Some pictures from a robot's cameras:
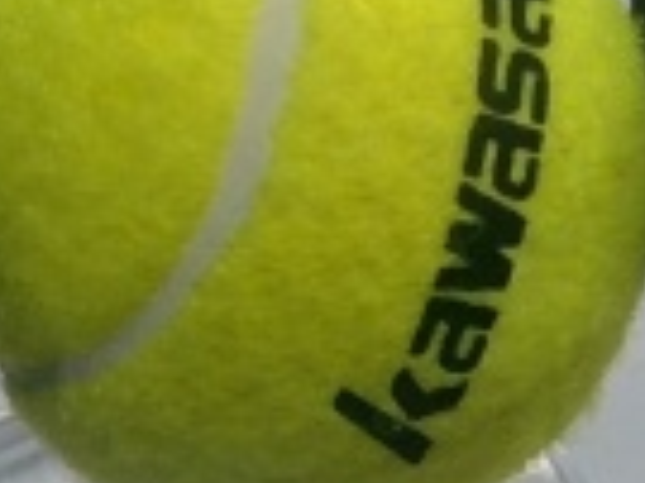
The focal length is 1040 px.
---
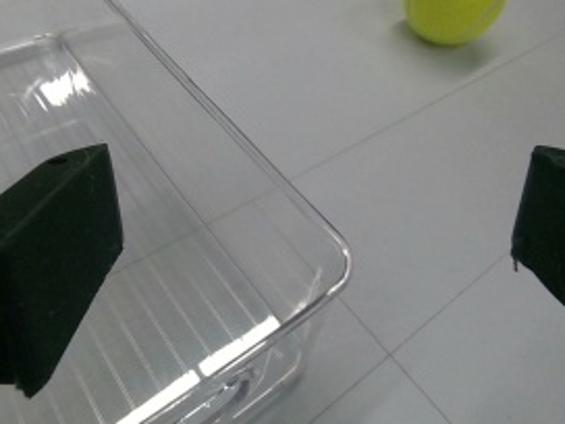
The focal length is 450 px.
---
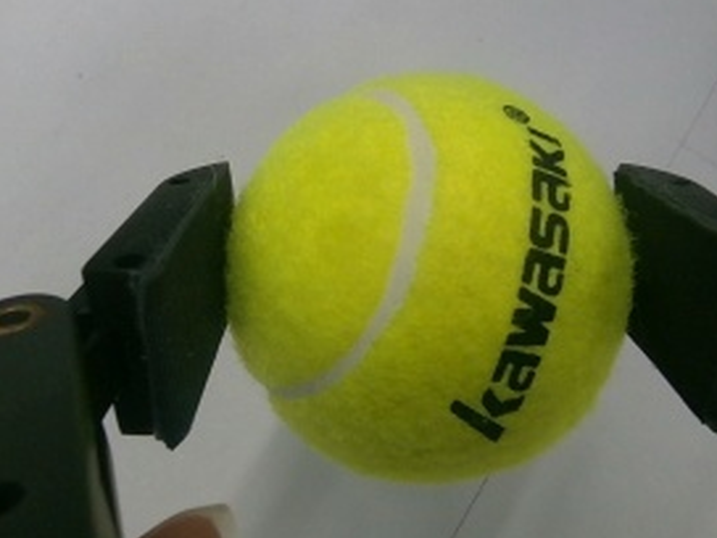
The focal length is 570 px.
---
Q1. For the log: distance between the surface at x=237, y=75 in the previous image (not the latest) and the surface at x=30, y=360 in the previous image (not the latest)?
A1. About 228 millimetres

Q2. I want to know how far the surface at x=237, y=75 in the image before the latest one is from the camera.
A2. About 271 millimetres

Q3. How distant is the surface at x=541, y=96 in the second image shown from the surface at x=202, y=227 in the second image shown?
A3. About 234 millimetres

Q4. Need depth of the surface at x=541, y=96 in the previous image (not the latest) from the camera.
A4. About 286 millimetres

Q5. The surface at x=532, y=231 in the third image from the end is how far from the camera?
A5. About 87 millimetres

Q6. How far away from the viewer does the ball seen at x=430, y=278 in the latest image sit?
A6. About 81 millimetres

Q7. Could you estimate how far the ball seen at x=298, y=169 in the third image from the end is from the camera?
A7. About 81 millimetres

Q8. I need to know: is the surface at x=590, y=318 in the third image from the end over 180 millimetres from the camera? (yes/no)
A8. No

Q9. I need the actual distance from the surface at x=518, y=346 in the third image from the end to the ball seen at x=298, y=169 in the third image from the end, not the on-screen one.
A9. About 24 millimetres

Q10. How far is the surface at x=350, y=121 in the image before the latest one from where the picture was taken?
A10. About 255 millimetres

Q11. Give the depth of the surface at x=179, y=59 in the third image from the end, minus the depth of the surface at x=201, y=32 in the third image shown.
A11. -127 millimetres

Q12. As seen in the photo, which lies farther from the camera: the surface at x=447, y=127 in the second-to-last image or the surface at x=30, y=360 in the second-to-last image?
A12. The surface at x=447, y=127 in the second-to-last image

